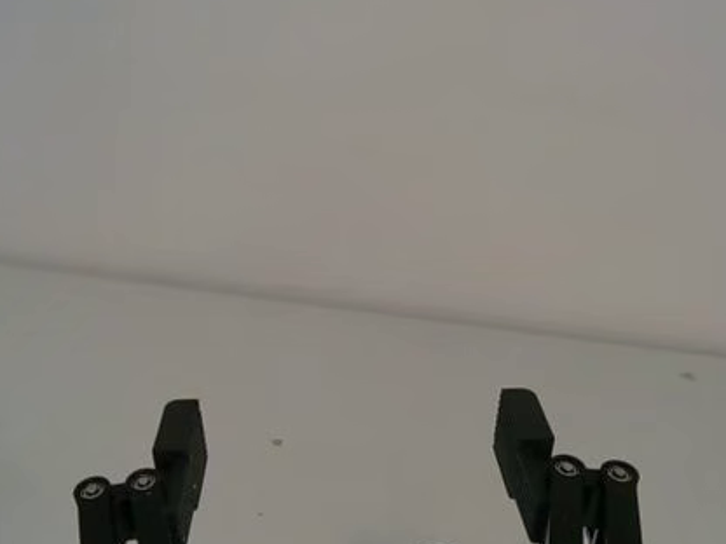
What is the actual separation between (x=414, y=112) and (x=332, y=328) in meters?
0.15

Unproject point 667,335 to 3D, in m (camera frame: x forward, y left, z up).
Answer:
(0.463, -0.202, -0.043)

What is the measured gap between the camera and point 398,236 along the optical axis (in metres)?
0.46

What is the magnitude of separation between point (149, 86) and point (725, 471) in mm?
403

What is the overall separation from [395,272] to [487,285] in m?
0.06

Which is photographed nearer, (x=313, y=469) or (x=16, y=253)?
(x=313, y=469)

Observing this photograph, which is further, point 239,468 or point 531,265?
point 531,265

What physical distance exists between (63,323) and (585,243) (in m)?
0.34

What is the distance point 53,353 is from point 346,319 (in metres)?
0.19

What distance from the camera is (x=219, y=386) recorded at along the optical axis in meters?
0.39

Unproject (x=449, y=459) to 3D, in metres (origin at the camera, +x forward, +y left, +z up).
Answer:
(0.353, -0.045, -0.098)

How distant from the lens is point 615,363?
0.44m

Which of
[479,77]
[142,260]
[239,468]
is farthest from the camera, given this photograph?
[142,260]

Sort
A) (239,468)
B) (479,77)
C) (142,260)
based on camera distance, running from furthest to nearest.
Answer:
(142,260), (479,77), (239,468)

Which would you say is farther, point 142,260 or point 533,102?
point 142,260

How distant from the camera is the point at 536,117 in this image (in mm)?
408

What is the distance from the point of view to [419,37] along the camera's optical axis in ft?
1.30

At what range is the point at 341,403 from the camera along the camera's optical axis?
386mm

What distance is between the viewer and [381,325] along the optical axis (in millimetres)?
461

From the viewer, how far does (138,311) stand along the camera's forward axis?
1.490ft

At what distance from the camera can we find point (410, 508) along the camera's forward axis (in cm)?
32.2

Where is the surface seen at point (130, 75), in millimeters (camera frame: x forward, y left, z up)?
(438, 148, 124)

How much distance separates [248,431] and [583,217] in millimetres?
240
